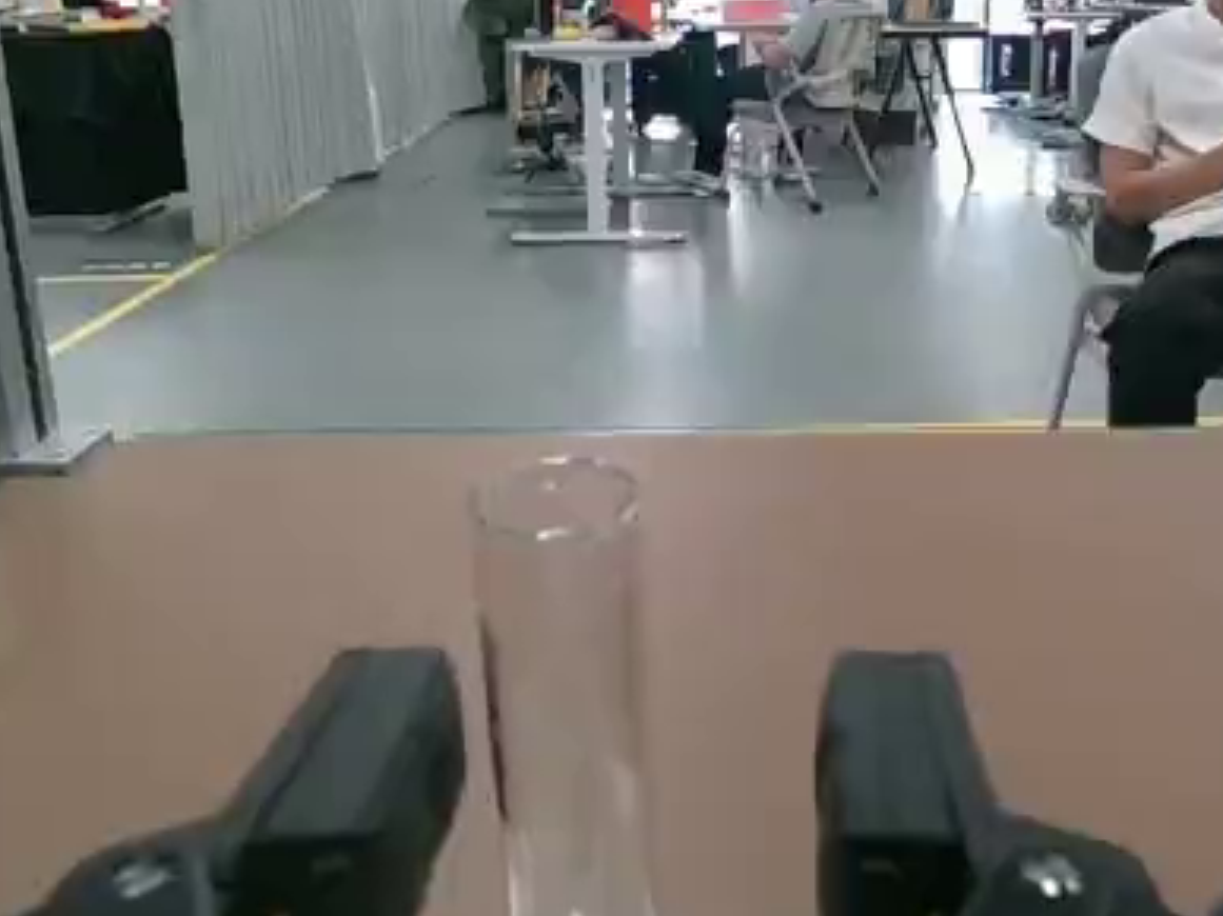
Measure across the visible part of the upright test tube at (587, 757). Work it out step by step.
Actual span ≈ 1.7 cm
Edge pixels: (494, 766), (642, 753)
Span in the image = √((642 - 494)² + (766 - 753)²) = 149 px
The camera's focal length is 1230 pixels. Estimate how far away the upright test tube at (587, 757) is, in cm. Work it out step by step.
Depth = focal length · actual span / span in the image = 1230 · 1.7 / 149 = 14.0 cm
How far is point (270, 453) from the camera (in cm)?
61.2
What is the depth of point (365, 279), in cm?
417.4
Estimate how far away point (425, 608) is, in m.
0.46
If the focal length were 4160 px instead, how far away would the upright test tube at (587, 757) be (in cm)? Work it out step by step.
Depth = focal length · actual span / span in the image = 4160 · 1.7 / 149 = 47.5 cm
